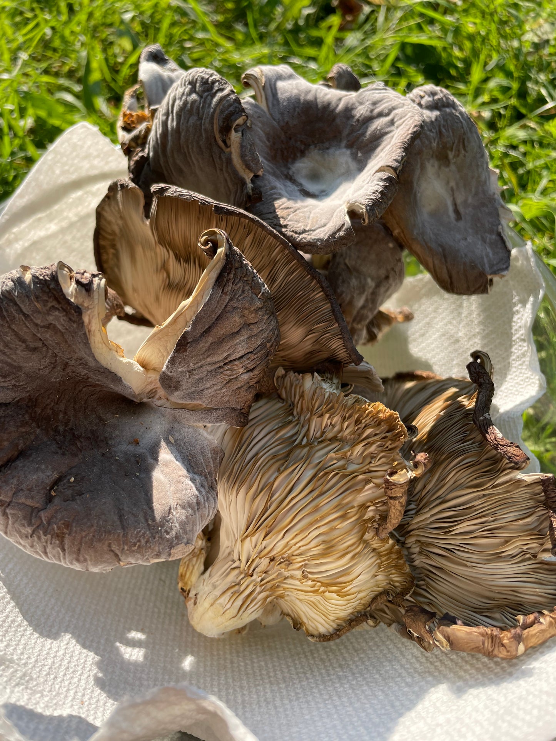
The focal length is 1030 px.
**How far away does the point at column 187, row 165 sit from the point where this was shot? In millimetres, please. A rough figure will do. Digits only.**
331

**Depth estimate for the mushroom cap at column 181, row 265, please. In millimetres, please. A rough figure will do. Digits only.**
323

**Straight-line distance, the mushroom cap at column 181, row 265 to the point at column 511, row 397? In millimetres, please. A rough figure will do. Digits only.**
141

**distance camera the point at column 19, row 382
In millimetres, please. A rough figure will do. Digits only.**
301

